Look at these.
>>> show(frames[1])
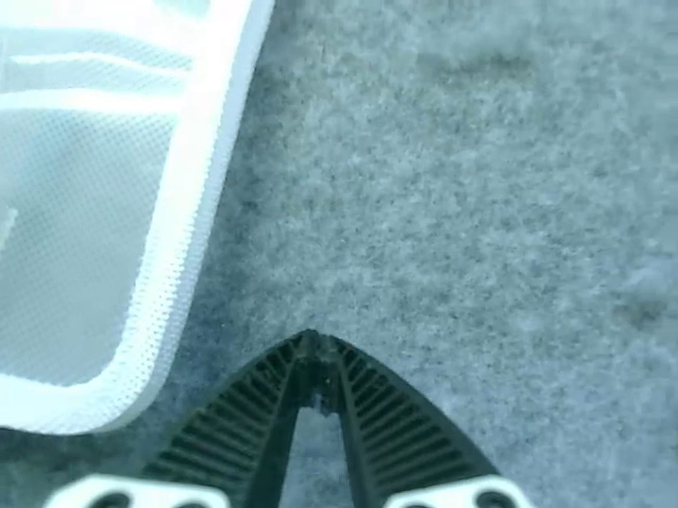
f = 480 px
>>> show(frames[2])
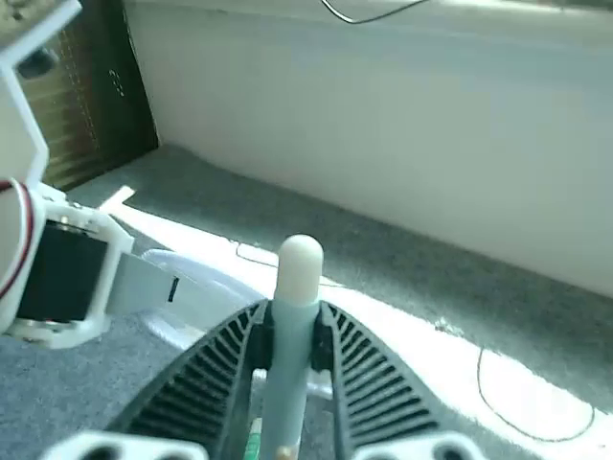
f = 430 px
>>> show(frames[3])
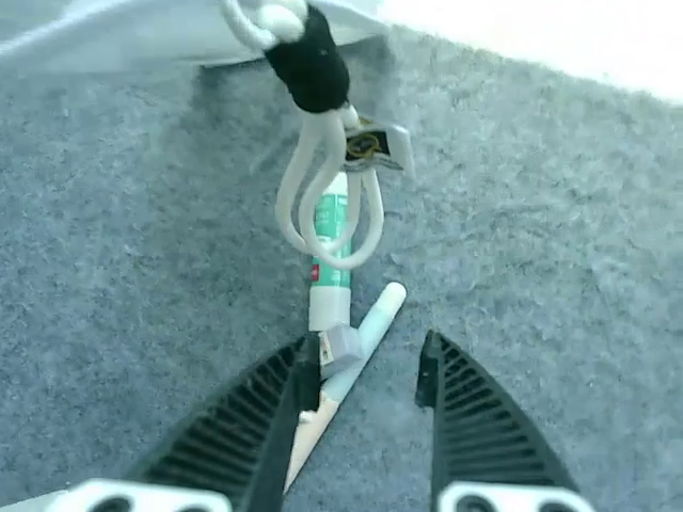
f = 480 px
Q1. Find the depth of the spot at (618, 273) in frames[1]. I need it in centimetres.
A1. 13.7 cm

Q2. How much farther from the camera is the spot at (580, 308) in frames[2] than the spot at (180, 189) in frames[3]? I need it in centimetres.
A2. 16.6 cm

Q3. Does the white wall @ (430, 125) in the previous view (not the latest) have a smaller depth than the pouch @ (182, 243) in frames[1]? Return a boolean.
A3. false

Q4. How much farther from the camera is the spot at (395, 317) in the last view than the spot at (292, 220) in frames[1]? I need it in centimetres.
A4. 9.2 cm

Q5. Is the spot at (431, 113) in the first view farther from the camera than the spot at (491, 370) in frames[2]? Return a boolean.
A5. false

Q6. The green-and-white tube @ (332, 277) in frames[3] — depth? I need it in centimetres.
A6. 23.0 cm

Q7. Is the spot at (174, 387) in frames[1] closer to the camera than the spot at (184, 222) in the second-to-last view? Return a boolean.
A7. true

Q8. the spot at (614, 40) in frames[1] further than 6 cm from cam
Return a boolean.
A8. true

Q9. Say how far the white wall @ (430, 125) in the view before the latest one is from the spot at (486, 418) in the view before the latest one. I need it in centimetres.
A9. 30.3 cm

